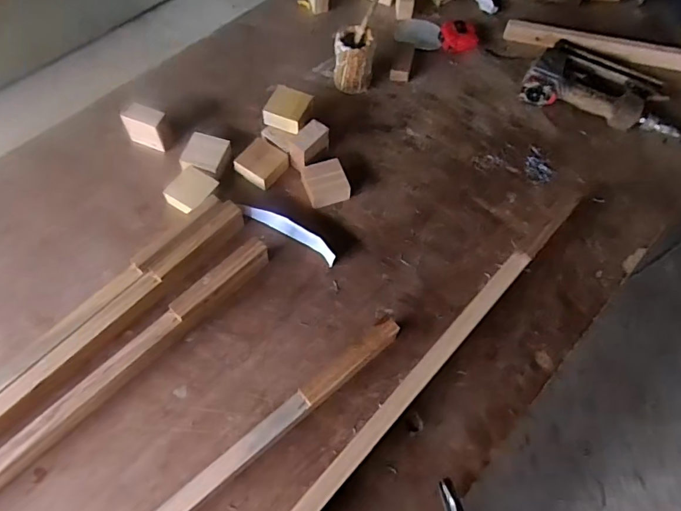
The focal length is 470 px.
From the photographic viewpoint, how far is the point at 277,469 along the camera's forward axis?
55.4 cm

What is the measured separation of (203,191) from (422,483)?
49.6 centimetres

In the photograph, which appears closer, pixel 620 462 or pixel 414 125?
pixel 414 125

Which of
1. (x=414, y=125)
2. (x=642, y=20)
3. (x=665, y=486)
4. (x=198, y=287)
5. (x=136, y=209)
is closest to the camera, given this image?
(x=198, y=287)

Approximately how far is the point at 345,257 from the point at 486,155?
0.966ft

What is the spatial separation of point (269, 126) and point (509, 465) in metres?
1.053

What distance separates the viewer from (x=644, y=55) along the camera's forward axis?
2.709ft

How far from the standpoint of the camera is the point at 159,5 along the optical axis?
1822mm

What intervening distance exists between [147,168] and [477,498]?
1.096 m

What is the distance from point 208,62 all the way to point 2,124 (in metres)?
1.368

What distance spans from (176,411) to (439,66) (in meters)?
0.705

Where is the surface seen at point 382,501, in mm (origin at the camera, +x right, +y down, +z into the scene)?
(49, 286, 543)

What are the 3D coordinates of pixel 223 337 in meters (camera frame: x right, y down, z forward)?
(-0.155, 0.108, 0.620)

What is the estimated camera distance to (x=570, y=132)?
2.578ft

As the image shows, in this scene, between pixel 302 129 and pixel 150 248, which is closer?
pixel 150 248

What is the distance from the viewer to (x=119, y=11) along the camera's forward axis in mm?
1694

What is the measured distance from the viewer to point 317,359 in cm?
61.1

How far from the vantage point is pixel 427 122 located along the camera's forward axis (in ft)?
2.594

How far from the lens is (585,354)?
130.0 cm

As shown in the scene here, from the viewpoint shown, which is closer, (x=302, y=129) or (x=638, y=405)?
(x=302, y=129)

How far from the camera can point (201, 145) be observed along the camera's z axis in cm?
71.1

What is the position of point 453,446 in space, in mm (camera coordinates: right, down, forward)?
(136, 231, 564)

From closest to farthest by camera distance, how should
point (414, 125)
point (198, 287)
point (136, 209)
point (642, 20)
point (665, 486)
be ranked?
point (198, 287), point (136, 209), point (414, 125), point (642, 20), point (665, 486)
